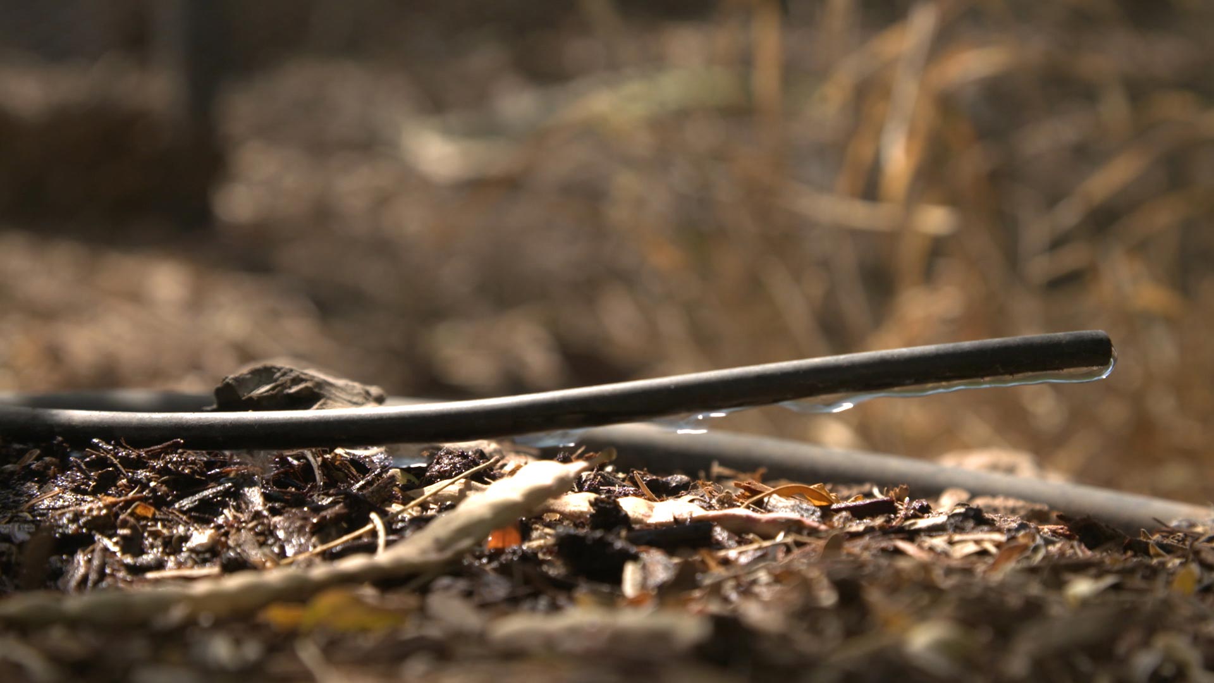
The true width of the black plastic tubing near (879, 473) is 0.5 centimetres.
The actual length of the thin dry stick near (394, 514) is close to 3.7 centimetres.
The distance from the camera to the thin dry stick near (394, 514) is 21.5 centimetres.
